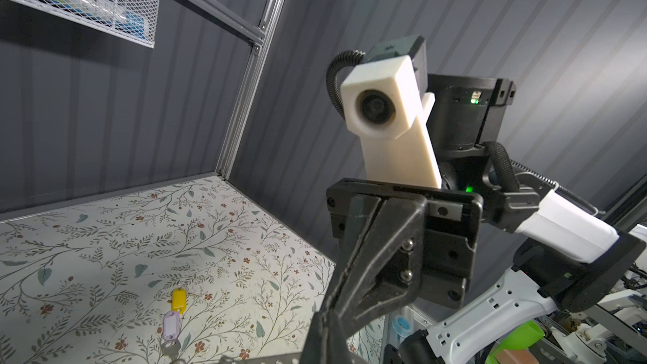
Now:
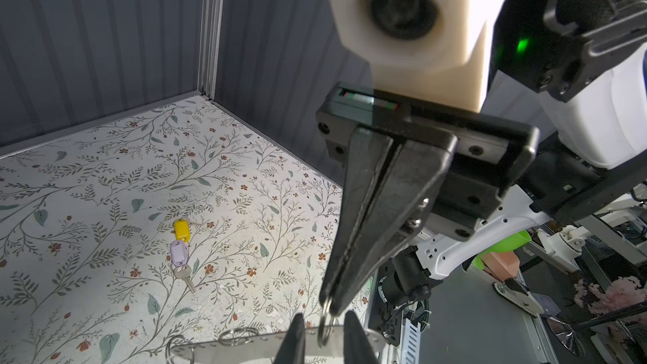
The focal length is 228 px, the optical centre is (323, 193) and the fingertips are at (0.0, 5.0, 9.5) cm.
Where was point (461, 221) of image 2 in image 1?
[450, 280]
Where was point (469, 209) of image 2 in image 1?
[453, 268]
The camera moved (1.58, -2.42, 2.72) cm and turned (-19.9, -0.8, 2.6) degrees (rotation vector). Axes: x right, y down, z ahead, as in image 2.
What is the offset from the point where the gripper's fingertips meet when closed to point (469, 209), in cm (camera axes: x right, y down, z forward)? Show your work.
Same point in image 1: (453, 268)
Lens distortion: small, but non-square pixels can throw off triangulation
Depth ≈ 12.4 cm
Right of the camera = (x - centre x) * depth / focal length = (469 - 323) * 12.4 / 228 = 7.9 cm
Down from the camera = (y - centre y) * depth / focal length = (209 - 193) * 12.4 / 228 = 0.9 cm
From the fingertips = (right, down, depth) - fingertips = (7.9, 0.9, 12.4) - (0.0, 5.0, 9.5) = (7.9, -4.1, 2.9) cm
If I closed now, would that point be between the fingertips? no
